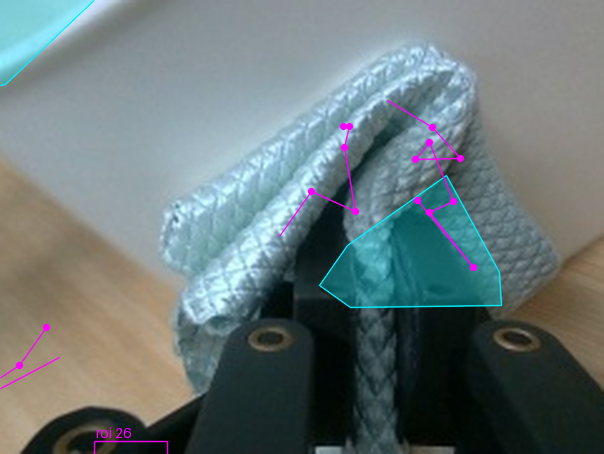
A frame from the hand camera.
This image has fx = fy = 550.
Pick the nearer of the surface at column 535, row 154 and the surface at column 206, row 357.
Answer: surface at column 206, row 357
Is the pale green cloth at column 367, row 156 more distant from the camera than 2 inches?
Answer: Yes
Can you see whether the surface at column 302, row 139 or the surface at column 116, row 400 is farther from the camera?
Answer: surface at column 116, row 400
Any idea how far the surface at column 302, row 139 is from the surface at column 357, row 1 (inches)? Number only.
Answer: 1.0
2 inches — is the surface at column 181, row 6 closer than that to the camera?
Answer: No
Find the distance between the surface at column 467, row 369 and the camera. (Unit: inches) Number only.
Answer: 2.8
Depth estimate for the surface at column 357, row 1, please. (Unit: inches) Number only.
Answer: 3.6
